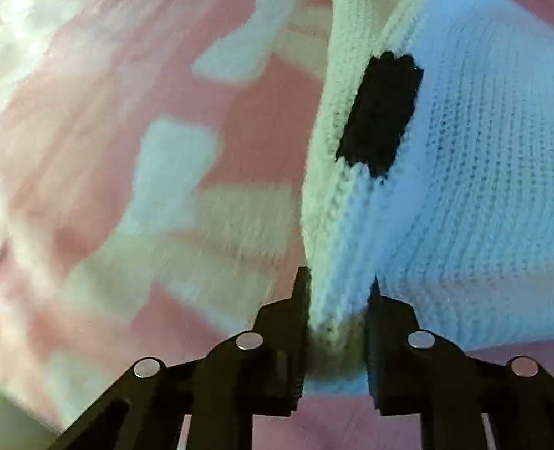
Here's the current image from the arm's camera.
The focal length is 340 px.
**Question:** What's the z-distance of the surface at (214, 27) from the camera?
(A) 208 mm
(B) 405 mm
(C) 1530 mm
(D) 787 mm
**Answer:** A

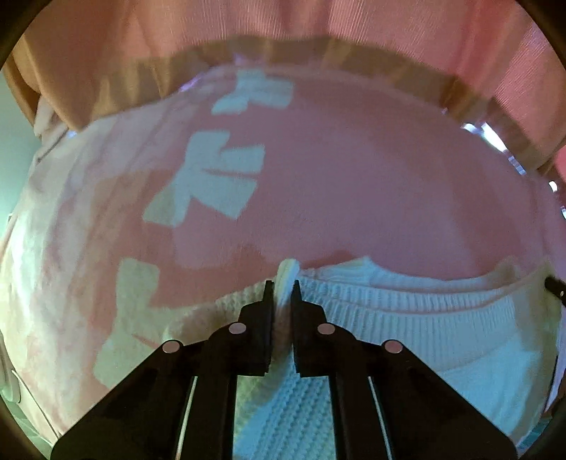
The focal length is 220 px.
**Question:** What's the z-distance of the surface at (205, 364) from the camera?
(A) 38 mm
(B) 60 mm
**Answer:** B

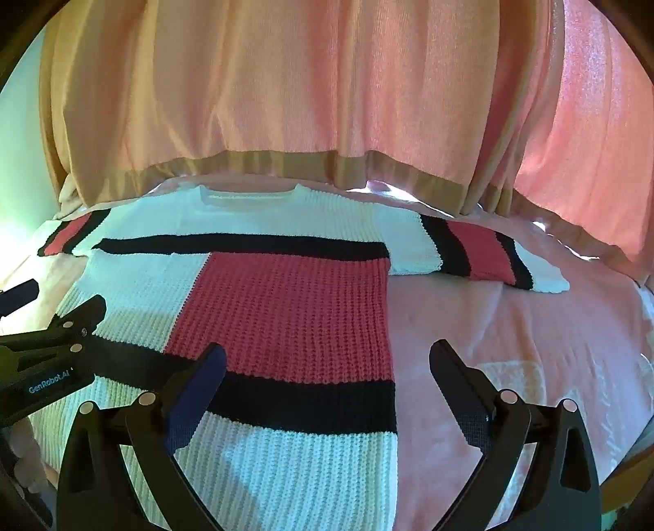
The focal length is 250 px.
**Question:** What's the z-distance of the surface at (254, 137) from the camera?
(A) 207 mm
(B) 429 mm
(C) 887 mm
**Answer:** B

